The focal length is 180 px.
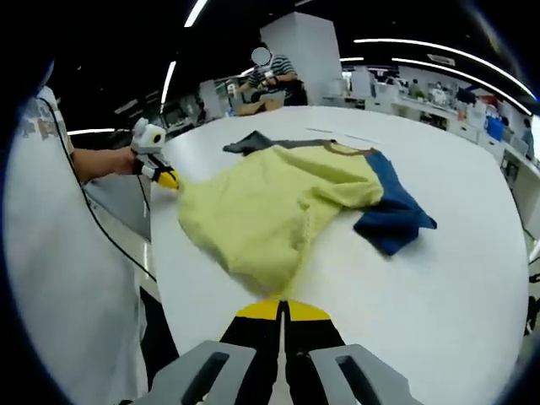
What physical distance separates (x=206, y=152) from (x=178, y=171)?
0.142 meters

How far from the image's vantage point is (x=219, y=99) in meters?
4.370

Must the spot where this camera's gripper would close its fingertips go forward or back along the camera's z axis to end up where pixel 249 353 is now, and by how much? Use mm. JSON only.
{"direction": "back", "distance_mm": 76}

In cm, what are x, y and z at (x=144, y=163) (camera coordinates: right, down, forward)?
(-28.1, -10.9, 28.8)

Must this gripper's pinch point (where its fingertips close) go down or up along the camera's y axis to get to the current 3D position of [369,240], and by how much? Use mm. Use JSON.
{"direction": "up", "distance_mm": 28}

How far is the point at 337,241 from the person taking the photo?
177 millimetres

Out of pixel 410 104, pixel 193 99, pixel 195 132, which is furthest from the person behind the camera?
pixel 193 99

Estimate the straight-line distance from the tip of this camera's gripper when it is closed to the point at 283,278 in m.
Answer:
0.023

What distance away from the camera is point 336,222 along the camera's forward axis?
0.199 m

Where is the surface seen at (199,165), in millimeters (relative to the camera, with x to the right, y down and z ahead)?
(-238, -149, 490)

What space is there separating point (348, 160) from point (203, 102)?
18.491 ft

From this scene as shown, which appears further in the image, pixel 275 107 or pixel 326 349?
pixel 275 107

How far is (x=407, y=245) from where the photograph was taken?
14.7 centimetres

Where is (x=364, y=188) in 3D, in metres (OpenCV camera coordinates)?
(0.117, -0.035, 0.218)

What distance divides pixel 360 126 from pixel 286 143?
1.047 ft

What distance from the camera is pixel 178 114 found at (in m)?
4.091

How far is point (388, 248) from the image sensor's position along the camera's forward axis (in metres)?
0.156

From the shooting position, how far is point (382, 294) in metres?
0.121

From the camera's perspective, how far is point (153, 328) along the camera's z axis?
0.715ft

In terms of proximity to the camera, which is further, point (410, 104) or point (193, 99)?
point (193, 99)

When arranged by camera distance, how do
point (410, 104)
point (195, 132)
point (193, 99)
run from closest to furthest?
1. point (195, 132)
2. point (410, 104)
3. point (193, 99)

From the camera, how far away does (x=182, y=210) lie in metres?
0.294

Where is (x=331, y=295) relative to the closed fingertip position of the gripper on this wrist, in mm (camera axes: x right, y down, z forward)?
(34, 13, 8)

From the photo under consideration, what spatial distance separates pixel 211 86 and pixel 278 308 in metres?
6.001

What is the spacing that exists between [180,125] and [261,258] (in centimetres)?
567.2

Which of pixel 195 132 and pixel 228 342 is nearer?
pixel 228 342

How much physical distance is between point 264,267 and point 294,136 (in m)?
0.488
